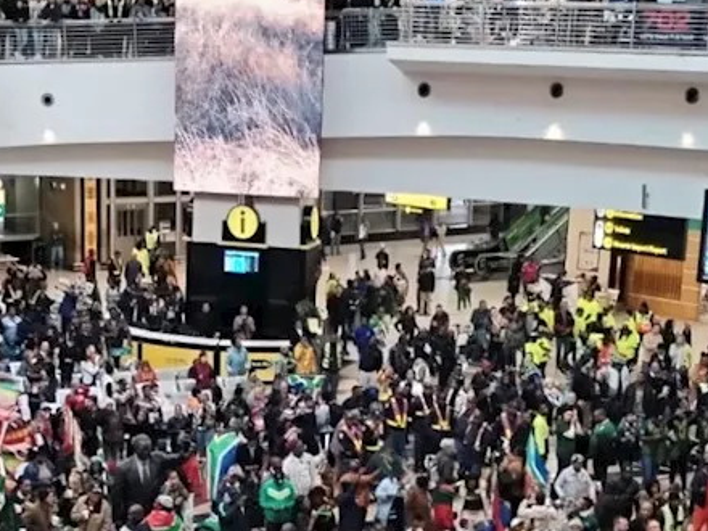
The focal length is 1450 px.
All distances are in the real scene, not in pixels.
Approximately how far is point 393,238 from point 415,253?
1201 mm

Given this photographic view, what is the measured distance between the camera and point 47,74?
2238cm

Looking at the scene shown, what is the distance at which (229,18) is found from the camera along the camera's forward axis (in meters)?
21.6

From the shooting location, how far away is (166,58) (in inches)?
889

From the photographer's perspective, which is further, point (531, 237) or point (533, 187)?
point (531, 237)

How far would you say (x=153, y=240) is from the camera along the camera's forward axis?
28615mm

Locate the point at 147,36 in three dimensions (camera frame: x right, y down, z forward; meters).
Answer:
(-3.26, -3.61, 22.58)

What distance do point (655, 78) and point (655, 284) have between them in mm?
9023

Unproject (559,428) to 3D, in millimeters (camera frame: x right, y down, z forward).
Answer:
(2122, 1699, 15241)

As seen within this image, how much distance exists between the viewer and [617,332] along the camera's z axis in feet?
65.4

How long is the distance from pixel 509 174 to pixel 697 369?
217 inches

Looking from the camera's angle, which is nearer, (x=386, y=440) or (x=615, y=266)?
(x=386, y=440)

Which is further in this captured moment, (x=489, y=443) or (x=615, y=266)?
(x=615, y=266)

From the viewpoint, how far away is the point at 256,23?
70.8 feet

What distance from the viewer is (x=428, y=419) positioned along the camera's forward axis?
1536 cm

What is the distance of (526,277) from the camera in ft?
85.1

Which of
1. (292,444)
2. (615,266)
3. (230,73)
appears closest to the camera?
(292,444)

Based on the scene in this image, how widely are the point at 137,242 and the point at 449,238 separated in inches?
330

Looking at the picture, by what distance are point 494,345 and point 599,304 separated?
2897 millimetres

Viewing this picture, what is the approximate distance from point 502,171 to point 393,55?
2.69 m

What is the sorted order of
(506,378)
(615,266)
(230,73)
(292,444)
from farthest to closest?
1. (615,266)
2. (230,73)
3. (506,378)
4. (292,444)

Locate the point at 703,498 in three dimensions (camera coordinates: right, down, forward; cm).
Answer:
(331, 221, 1401)

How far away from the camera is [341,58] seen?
882 inches
